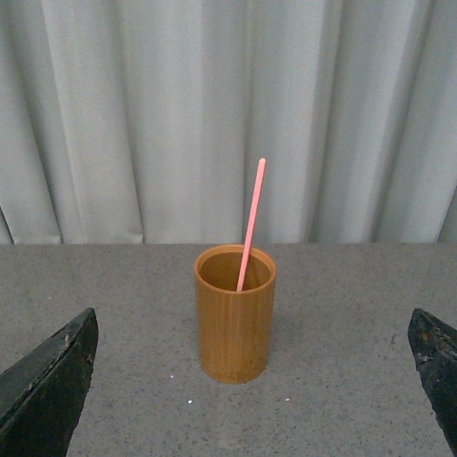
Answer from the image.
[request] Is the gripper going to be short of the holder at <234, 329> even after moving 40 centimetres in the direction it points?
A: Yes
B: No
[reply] B
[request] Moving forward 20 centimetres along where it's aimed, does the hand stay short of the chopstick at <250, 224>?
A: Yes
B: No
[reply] A
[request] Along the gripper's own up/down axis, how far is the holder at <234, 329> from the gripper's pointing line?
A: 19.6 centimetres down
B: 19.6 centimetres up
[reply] A
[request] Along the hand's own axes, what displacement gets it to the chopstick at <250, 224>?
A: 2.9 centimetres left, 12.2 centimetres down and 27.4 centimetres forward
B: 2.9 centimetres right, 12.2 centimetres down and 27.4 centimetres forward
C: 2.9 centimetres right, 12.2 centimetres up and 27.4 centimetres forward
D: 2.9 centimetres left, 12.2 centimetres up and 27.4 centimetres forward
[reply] B
